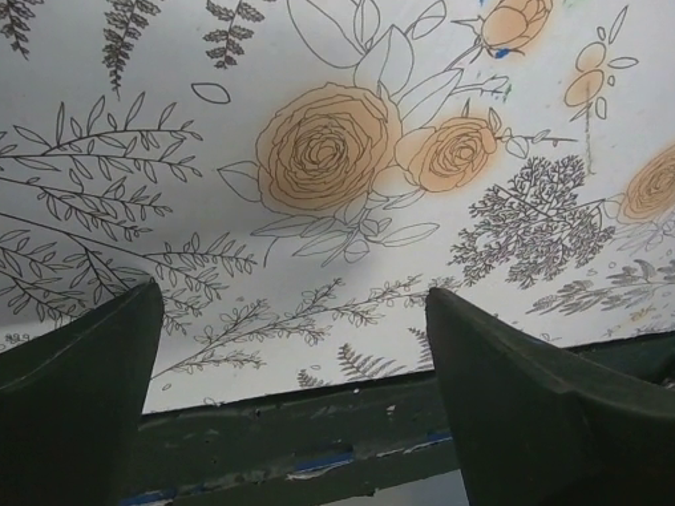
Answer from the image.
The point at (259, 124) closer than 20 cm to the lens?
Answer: yes
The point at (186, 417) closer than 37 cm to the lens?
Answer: yes
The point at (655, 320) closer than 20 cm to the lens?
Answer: no
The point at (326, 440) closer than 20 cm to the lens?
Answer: no
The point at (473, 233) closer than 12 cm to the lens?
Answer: no
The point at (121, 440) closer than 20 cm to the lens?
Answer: yes
